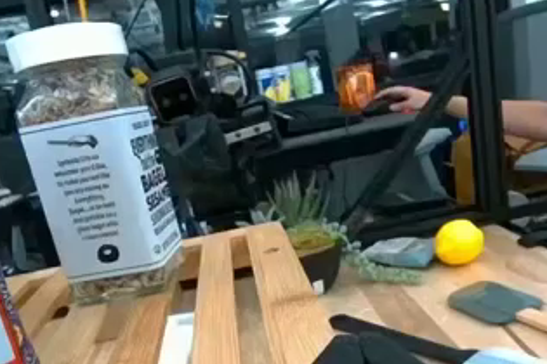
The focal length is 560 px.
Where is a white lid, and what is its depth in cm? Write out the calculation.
Pixel: (79, 40)
Endpoints: (8, 52), (122, 36)
Apparent span = √((122 − 8)² + (52 − 36)²) = 115 px
Real span ≈ 4.3 cm
Depth = focal length × real span / apparent span = 560 × 4.3 / 115 = 20.9 cm
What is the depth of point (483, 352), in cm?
42.7
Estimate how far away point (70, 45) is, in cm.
21.0
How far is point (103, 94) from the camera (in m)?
0.217
